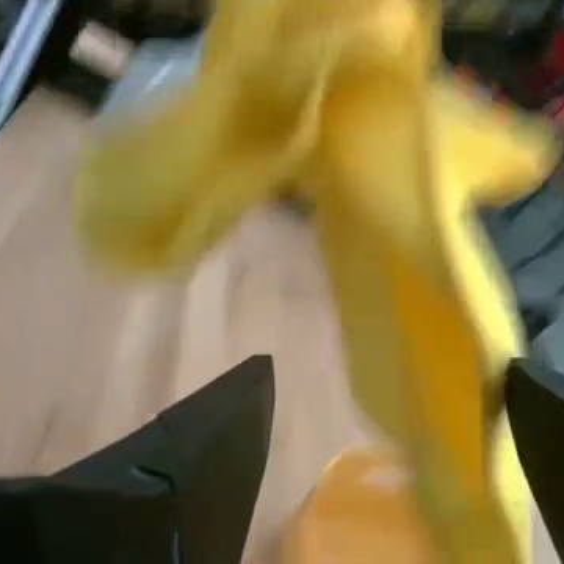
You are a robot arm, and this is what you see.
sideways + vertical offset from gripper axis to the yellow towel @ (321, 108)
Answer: 16 millimeters to the left, 53 millimeters up
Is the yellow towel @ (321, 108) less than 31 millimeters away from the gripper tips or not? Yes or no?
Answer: no
